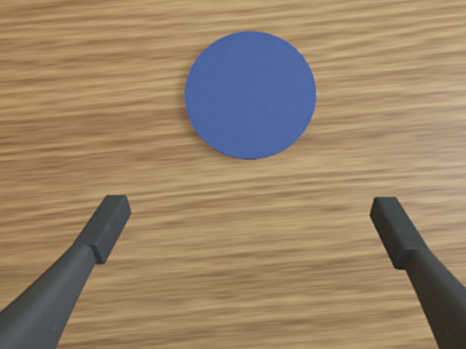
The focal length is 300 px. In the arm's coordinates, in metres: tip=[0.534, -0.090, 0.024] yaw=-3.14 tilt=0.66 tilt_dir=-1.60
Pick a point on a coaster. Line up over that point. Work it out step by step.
Coaster: at (250, 95)
Going straight down, the gripper lands at: (248, 202)
Error right in the image ≈ 0.001 m
Error up in the image ≈ 0.080 m
Image right, in the arm's axes = (cos(yaw), sin(yaw)) = (cos(-3.14), sin(-3.14)) = (-1.000, -0.002)
Image up, in the arm's axes = (-sin(yaw), cos(yaw)) = (0.002, -1.000)
Move = error right · image right + error up · image up = 0.001 · (-1.000, -0.002) + 0.080 · (0.002, -1.000) = (-0.001, -0.080) m
New position = tip + move = (0.534, -0.090) + (-0.001, -0.080) = (0.533, -0.170) m
Length of the move = √((-0.001)² + (-0.080)²) = 0.080 m
Lined up already (within 0.02 m)? 0.080 ≥ 0.02, so no
